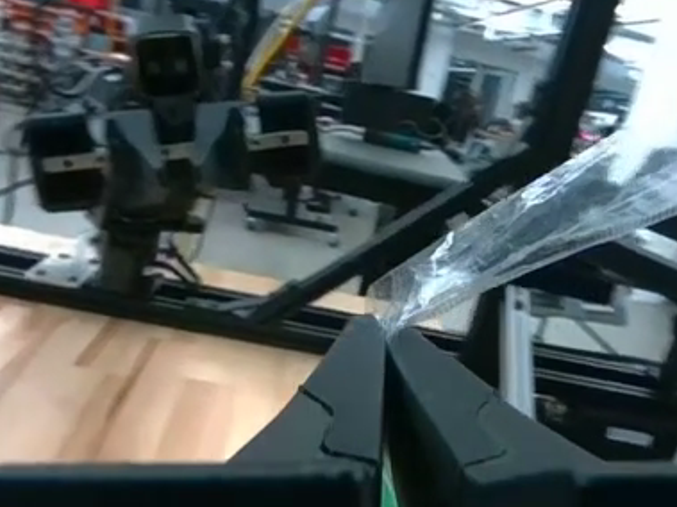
which is nearer, the wrapped toothbrush at (608, 186) or point (574, 124)
=> The wrapped toothbrush at (608, 186)
Estimate how far from the lens point (202, 163) is. Answer in cm.
=> 34 centimeters
Find the depth of point (283, 316). Answer in cm.
=> 56 centimeters
Checking: how far is point (392, 359) from my camera right now? Answer in cm.
=> 9 centimeters
Camera distance of point (200, 302)? Answer in cm.
=> 55 centimeters
What's the distance to point (383, 36) from the camera position? Answer in cm.
=> 103 centimeters
Compute the depth of point (172, 391) in camera coordinates. Answer in cm.
=> 45 centimeters
Please give distance of the wrapped toothbrush at (608, 186) from point (383, 36). Answer in cm.
=> 100 centimeters
